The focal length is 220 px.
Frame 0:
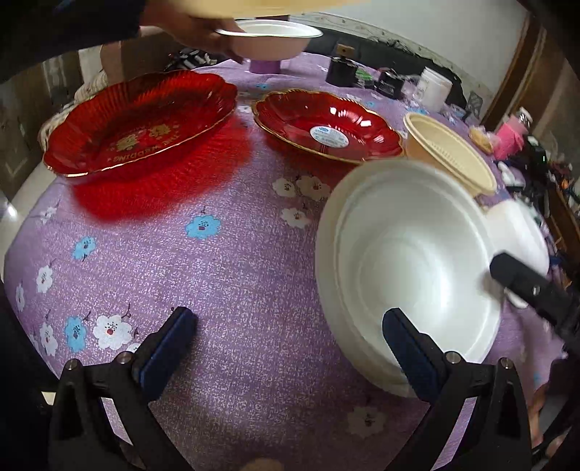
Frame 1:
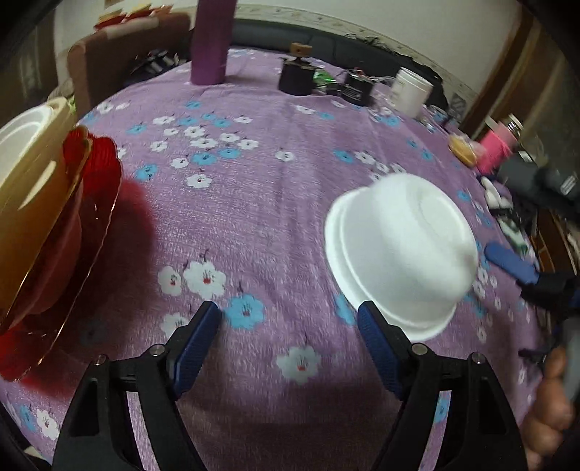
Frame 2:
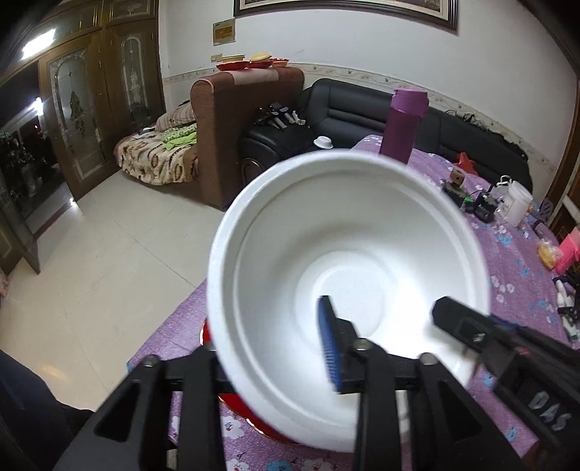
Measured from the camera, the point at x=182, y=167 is 1363 millimeters away.
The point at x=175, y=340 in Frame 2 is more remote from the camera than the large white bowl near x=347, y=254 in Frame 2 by 53 millimeters.
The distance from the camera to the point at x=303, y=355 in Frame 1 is 119 millimeters.
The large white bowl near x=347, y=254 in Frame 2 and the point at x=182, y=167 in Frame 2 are 1546 millimeters apart.
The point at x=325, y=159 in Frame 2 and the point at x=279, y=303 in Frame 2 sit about 84 millimeters from each other.
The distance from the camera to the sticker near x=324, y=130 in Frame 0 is 229 millimeters.
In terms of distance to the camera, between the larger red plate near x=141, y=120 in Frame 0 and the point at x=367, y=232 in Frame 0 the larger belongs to the larger red plate near x=141, y=120 in Frame 0.
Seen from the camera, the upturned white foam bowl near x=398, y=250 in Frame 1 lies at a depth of 116 millimeters.
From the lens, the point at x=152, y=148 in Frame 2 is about 1506 millimeters away.
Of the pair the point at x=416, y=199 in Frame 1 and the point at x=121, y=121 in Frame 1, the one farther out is the point at x=121, y=121 in Frame 1.
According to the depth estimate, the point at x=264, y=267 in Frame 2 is 115 millimeters from the camera.
